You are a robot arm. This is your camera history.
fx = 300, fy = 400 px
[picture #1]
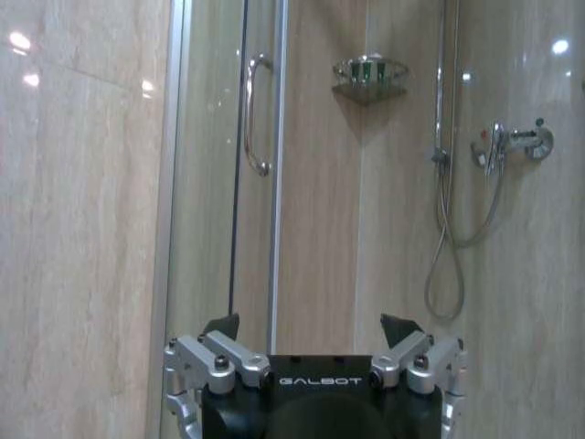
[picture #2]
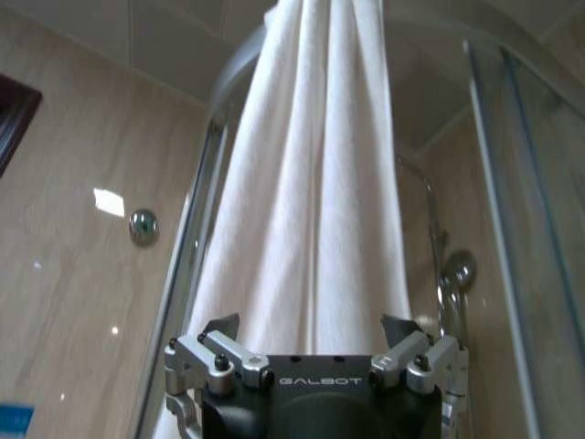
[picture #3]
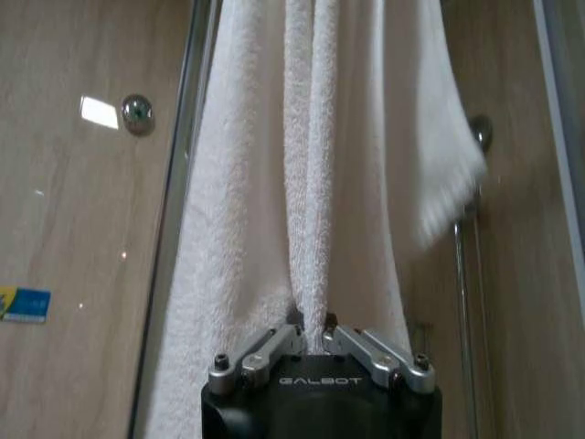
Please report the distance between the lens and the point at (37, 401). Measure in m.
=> 0.73
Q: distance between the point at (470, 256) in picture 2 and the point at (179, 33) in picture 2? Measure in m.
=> 1.12
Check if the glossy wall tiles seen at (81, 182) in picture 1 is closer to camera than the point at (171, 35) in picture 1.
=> yes
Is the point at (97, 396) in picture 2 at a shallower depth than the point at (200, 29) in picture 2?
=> yes
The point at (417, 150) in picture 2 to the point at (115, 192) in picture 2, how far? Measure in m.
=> 1.11
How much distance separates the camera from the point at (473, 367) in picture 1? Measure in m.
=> 0.89
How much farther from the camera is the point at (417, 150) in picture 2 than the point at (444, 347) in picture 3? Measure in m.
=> 0.27
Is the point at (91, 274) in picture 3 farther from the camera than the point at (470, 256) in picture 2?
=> no
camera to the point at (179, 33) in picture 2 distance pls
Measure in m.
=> 1.03
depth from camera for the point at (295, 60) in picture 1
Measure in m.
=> 1.13
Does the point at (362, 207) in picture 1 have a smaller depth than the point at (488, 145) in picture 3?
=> no
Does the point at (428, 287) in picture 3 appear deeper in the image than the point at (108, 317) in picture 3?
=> yes
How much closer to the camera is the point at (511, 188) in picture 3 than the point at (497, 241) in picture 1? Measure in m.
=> 0.13
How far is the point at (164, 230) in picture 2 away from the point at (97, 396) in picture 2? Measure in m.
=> 0.40
